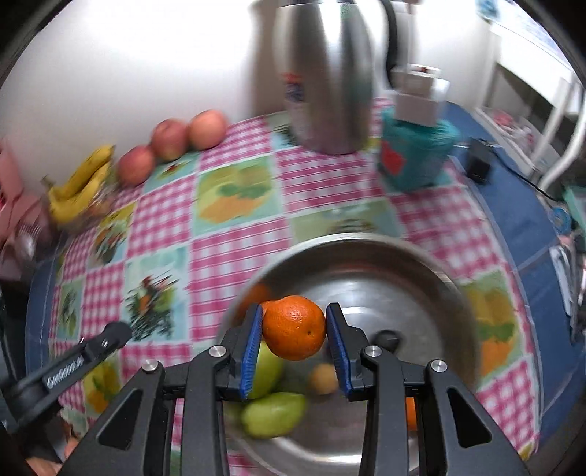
[INFO] the spot at column 224, row 63 camera range: 266 millimetres
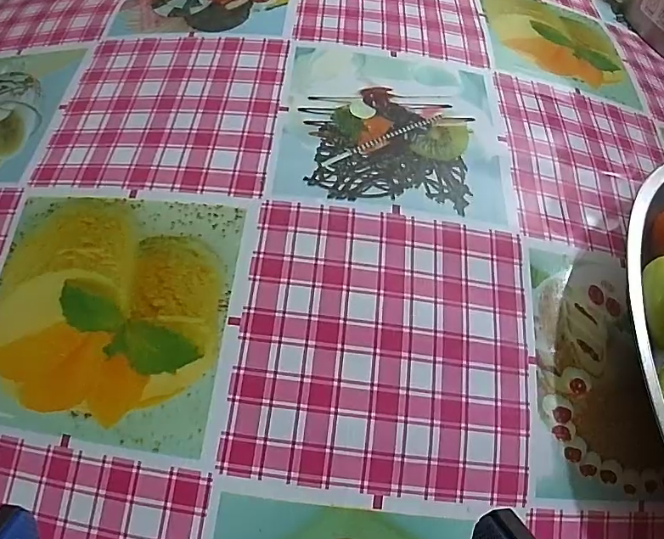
[INFO] the spot at column 602, row 445 camera range: 194 millimetres
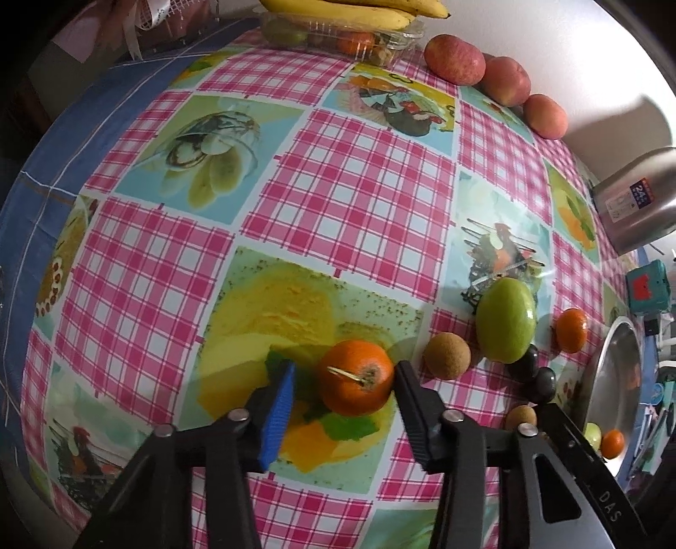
[INFO] the spot at column 265, row 269 camera range: 135 millimetres
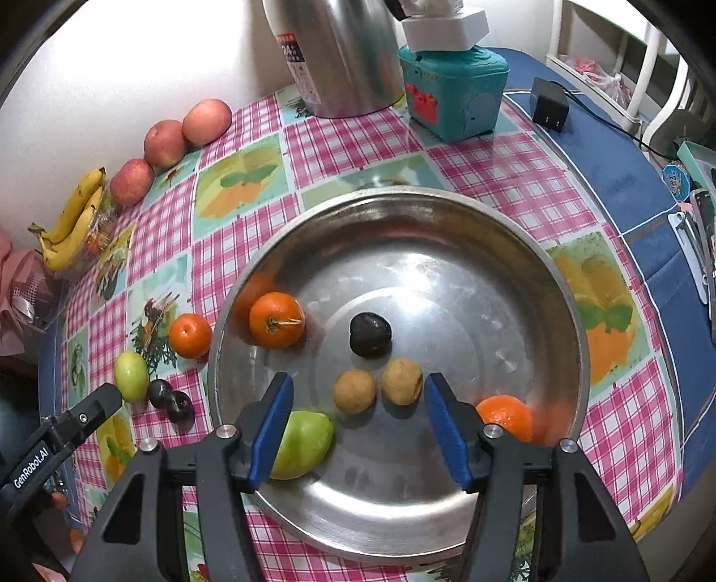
[INFO] the spot at column 183, row 190 camera range: 271 millimetres
